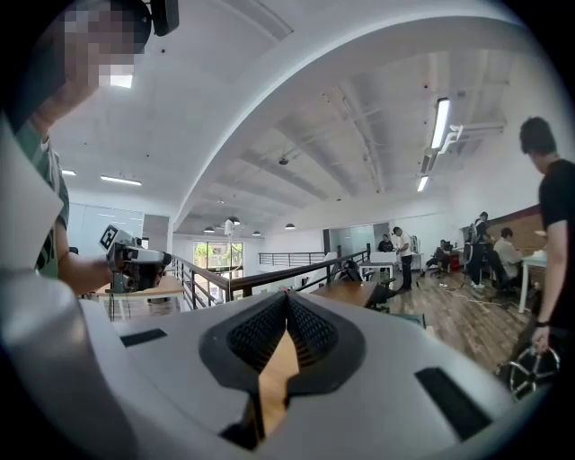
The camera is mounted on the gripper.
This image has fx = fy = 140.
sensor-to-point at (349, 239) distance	21.5 ft
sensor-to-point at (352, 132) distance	7.7 ft
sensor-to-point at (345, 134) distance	8.0 ft
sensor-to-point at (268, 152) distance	10.7 ft
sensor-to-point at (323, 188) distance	17.8 ft
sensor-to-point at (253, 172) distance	13.5 ft
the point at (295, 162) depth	12.4 ft
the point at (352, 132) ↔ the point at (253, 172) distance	9.9 ft
